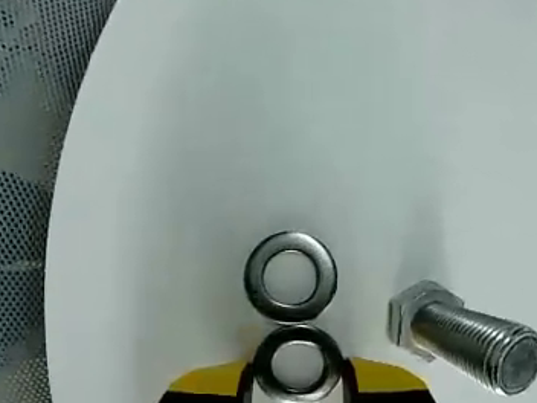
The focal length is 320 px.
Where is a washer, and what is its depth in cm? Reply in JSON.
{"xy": [286, 241], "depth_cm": 12.9}
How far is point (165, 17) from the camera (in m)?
0.143
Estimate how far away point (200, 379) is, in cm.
9.0
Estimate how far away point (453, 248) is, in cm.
12.9
